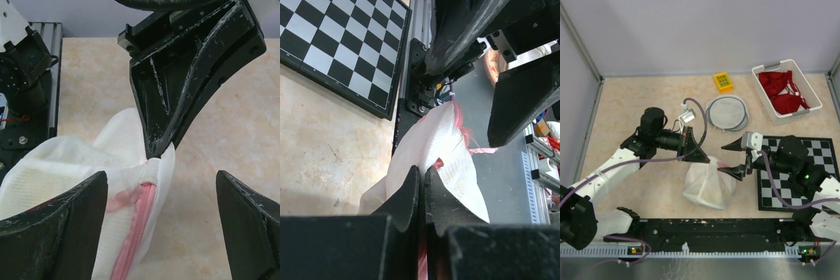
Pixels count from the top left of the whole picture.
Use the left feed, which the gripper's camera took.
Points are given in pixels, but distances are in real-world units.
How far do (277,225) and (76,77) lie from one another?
566 mm

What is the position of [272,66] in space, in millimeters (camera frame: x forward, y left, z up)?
(645, -358, 200)

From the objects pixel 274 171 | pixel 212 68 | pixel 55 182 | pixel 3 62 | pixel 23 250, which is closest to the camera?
pixel 23 250

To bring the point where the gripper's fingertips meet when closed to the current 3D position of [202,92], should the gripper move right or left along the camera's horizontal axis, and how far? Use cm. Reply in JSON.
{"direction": "right", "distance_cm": 3.3}

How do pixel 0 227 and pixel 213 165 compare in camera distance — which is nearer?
pixel 0 227

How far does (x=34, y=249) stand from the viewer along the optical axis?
0.069 metres

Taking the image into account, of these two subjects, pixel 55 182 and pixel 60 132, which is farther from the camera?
pixel 60 132

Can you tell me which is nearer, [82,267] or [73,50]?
[82,267]

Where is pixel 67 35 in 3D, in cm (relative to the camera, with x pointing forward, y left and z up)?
(72.8, 19.9, 29.0)

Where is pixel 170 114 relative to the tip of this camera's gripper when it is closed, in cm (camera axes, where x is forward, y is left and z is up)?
(3.7, -1.0, 4.0)

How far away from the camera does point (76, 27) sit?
0.714 meters

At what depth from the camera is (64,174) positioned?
0.215 m

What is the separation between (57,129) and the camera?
0.489m

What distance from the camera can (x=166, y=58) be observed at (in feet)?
0.643

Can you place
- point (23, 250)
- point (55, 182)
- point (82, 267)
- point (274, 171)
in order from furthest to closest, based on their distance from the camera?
point (274, 171) > point (55, 182) > point (82, 267) > point (23, 250)

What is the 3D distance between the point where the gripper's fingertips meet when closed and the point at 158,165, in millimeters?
26

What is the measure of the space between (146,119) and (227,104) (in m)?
0.409

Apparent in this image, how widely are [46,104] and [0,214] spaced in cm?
32.9

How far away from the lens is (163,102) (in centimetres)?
19.1

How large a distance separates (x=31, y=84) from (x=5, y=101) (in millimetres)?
139

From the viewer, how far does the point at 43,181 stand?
0.217 m

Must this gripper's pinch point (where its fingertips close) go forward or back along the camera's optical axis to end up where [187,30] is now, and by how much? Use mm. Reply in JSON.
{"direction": "forward", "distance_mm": 30}

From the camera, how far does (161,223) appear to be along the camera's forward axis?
38.8cm

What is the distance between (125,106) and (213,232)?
29.7 centimetres

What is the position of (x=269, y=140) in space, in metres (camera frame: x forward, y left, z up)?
(0.495, -0.269, -0.002)

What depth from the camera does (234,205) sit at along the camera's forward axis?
0.353 feet

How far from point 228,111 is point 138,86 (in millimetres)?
386
